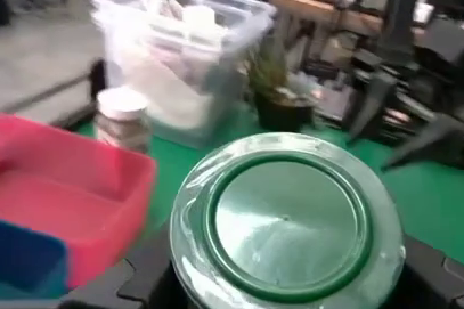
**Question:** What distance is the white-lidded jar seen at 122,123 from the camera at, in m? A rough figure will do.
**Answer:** ~0.36 m

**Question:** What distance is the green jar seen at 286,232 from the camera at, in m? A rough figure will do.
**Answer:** ~0.07 m

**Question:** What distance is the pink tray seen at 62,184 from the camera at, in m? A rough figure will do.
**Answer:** ~0.40 m

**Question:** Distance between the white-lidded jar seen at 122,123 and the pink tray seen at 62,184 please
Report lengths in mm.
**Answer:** ~110 mm

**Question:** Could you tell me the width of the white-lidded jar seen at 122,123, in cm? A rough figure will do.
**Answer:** ~5 cm

